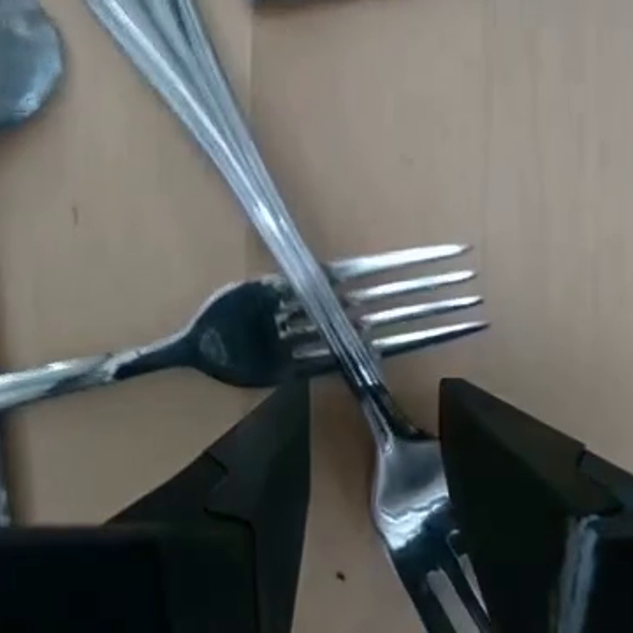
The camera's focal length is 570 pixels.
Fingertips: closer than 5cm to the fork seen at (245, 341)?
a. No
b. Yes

b

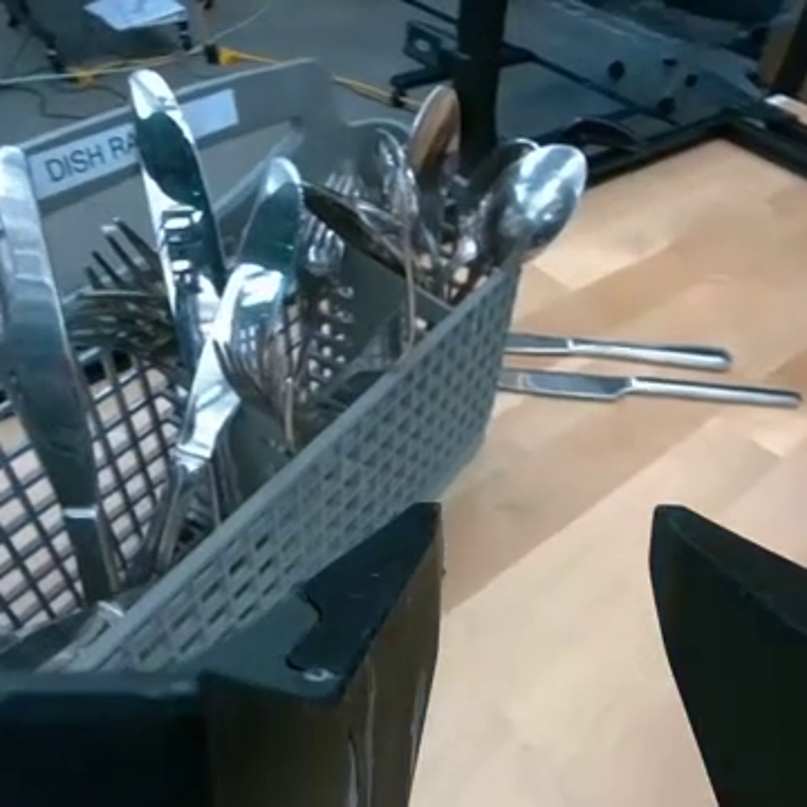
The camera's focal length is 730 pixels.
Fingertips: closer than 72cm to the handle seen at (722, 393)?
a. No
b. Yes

b

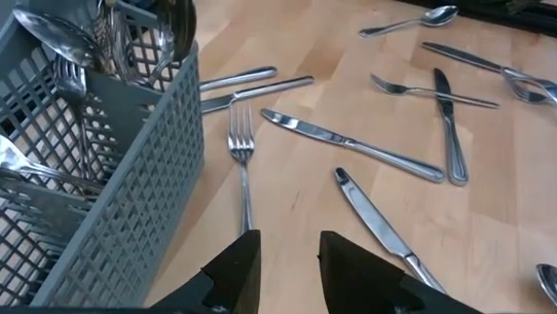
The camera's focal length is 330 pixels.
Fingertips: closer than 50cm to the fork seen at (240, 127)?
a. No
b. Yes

b

